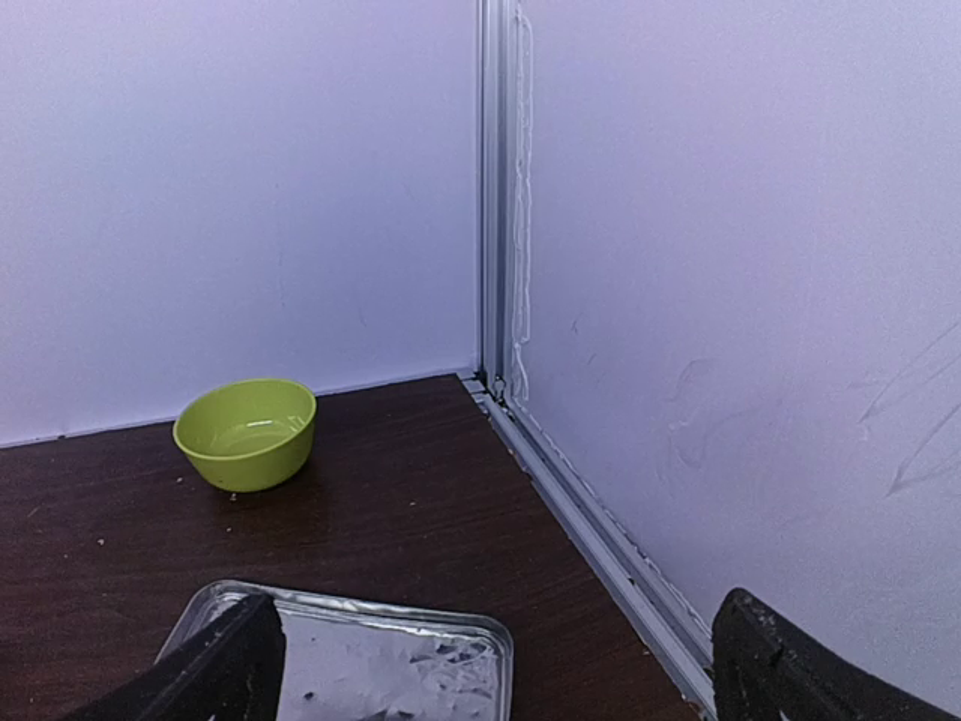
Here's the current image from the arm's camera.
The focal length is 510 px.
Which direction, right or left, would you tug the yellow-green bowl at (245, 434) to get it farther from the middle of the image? left
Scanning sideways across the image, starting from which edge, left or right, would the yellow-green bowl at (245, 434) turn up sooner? left
